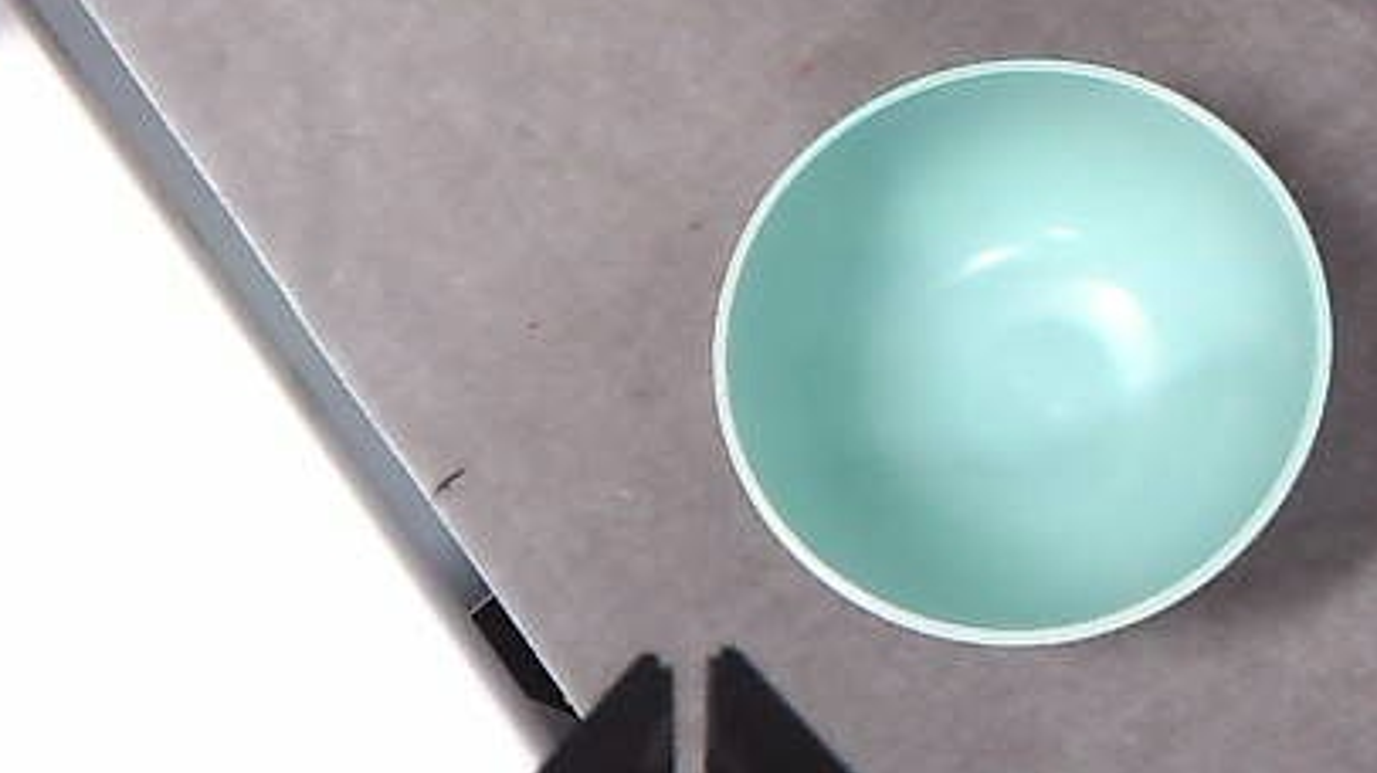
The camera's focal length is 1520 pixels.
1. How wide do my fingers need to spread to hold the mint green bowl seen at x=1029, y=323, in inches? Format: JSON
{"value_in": 4.7}
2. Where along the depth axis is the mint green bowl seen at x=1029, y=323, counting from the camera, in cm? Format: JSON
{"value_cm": 35.4}
